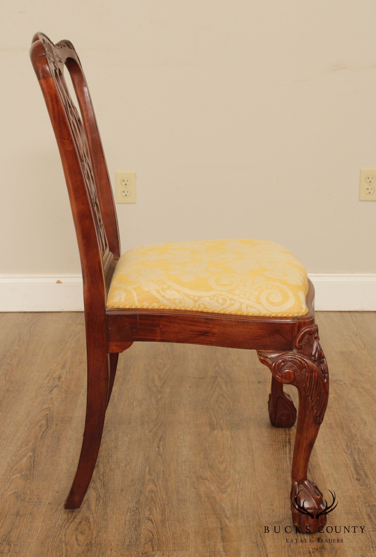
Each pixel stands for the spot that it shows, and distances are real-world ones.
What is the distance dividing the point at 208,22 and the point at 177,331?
1.25 m

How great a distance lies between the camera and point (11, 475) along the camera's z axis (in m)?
1.02

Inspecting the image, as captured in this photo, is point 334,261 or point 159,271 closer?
point 159,271

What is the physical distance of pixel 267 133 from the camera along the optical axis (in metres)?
1.75

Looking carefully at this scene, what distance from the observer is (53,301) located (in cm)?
190

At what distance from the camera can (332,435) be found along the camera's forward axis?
115cm

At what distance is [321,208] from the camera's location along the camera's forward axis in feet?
6.00

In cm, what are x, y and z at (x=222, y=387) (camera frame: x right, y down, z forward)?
(9, 30, 136)

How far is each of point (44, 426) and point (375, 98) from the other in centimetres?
150

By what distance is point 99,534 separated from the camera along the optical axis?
88cm

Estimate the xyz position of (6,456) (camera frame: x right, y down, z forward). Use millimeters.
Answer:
(-392, 385, 1075)

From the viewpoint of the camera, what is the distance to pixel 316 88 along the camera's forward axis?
1.72 metres

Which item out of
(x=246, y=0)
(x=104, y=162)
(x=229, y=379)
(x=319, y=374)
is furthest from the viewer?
(x=246, y=0)

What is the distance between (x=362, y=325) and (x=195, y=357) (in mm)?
646

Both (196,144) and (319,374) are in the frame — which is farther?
(196,144)

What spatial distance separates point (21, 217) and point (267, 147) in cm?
94

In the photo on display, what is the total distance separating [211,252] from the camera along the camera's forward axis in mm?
1019

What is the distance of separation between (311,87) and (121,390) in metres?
1.20

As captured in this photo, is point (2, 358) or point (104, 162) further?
point (2, 358)

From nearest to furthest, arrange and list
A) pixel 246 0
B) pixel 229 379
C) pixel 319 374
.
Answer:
pixel 319 374
pixel 229 379
pixel 246 0

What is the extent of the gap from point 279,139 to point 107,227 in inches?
35.2

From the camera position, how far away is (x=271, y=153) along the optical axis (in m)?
1.77

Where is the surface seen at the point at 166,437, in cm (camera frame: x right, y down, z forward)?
(-5, 37, 115)
